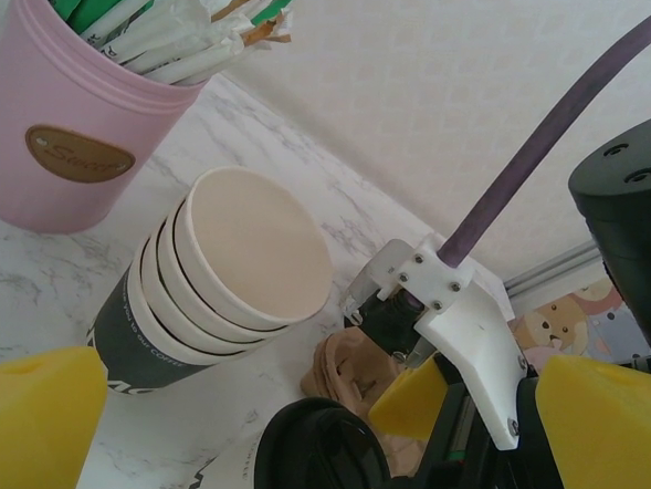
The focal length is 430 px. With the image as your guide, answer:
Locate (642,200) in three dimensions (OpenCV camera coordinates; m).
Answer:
(0.072, -0.010, 0.098)

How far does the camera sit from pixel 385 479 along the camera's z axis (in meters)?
0.24

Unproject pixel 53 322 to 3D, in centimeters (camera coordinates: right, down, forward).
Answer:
(-17.5, 5.0, 27.5)

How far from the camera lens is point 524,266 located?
966 mm

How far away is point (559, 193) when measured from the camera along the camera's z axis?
793mm

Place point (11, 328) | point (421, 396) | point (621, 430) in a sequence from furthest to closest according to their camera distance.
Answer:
point (11, 328) > point (421, 396) > point (621, 430)

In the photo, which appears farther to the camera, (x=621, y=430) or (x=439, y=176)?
(x=439, y=176)

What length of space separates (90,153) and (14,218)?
0.09 metres

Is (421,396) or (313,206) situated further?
(313,206)

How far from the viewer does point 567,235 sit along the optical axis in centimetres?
88.7

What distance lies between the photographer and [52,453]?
0.256 ft

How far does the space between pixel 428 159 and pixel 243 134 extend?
0.33 m

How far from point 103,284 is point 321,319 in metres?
0.23

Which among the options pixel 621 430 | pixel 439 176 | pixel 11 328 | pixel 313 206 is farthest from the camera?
pixel 439 176

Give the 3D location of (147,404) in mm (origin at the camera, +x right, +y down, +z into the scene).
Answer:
(-121, 109, 292)

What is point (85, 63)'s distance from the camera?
8.03 inches

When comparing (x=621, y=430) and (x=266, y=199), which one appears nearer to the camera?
(x=621, y=430)

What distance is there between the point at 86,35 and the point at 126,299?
0.427ft

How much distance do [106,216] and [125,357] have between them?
14.7 cm

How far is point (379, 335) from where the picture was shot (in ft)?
0.55

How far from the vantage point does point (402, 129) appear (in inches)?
26.78

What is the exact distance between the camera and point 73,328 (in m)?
0.28

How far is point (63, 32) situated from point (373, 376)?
0.36 m
